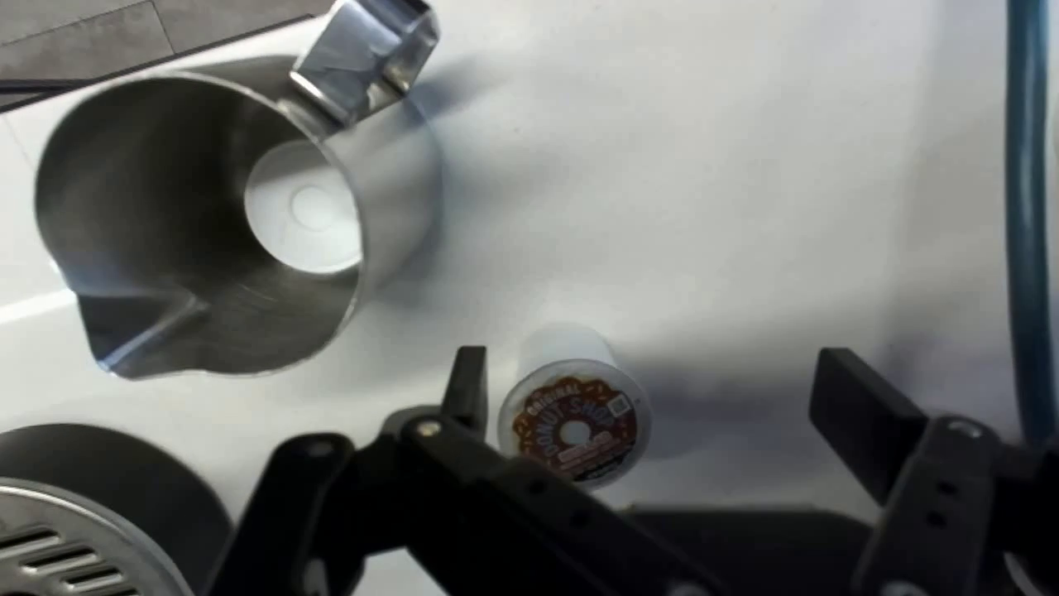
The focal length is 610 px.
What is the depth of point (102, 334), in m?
0.130
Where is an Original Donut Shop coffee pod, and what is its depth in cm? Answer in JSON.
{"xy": [575, 410], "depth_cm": 18.8}
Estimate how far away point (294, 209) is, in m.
0.163
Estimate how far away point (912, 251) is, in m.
0.221
